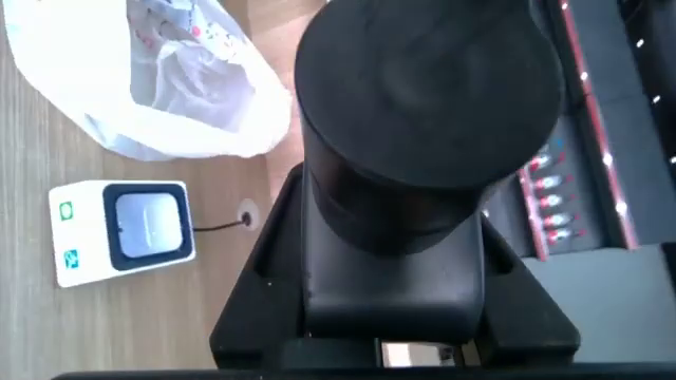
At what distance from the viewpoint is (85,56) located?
304 millimetres

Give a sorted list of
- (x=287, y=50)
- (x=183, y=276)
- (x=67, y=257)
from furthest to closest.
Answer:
(x=287, y=50) → (x=183, y=276) → (x=67, y=257)

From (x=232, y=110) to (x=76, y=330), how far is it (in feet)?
1.080

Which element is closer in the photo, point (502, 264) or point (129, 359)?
point (502, 264)

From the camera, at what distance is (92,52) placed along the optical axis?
0.304 meters

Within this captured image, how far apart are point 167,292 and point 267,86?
1.005 ft

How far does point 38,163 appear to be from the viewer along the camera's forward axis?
31.3 cm

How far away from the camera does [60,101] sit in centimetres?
33.1

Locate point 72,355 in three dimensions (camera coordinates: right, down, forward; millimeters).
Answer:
(-239, 155, 310)

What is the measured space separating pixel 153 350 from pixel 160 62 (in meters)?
0.352

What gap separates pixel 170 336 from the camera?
1.308 ft

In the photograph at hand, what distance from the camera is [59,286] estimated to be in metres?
0.311

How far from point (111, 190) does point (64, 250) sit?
0.065 metres

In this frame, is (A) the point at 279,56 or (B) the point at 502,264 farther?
(A) the point at 279,56

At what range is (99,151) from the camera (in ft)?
1.197

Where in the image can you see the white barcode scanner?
(125, 229)

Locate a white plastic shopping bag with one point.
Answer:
[158,86]

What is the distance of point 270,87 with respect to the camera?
1.644ft

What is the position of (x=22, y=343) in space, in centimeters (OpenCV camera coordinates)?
(-25.7, 13.0, 28.1)
